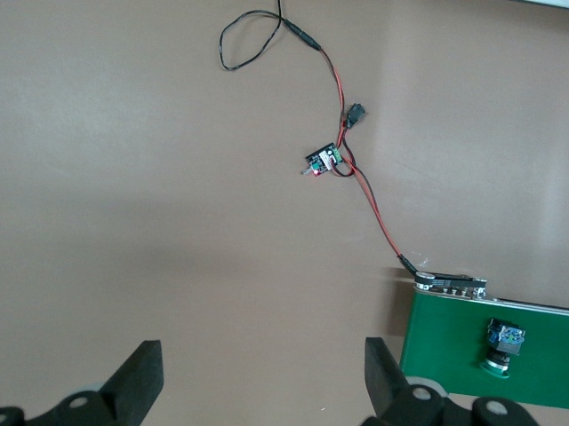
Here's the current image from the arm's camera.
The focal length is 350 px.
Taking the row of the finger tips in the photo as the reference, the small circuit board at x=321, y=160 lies above it.
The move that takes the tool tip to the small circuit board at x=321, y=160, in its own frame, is 0.06 metres right, 0.12 metres up and 0.39 metres forward.
